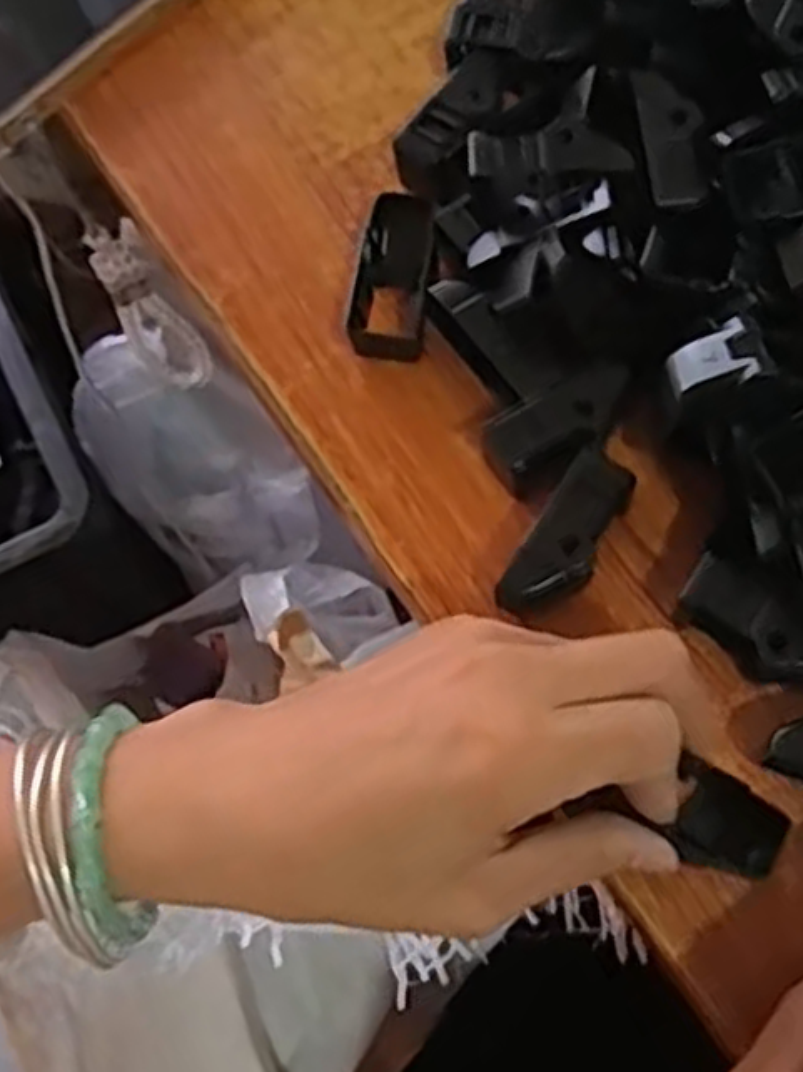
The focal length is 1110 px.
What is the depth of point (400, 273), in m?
0.34
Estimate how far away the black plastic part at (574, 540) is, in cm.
31.2
